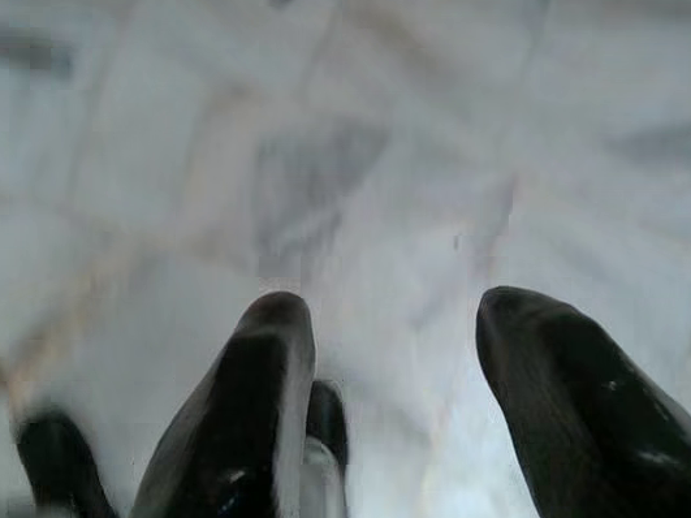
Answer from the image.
camera range to the spot at pixel 100,83: 0.817 metres
lens-to-spot at pixel 149,43 distance: 0.834 metres
proximity winner the spot at pixel 267,31 vs the spot at pixel 301,406: the spot at pixel 301,406
the spot at pixel 441,242 range from camera: 0.687 metres
camera range to the spot at pixel 190,22: 0.837 metres
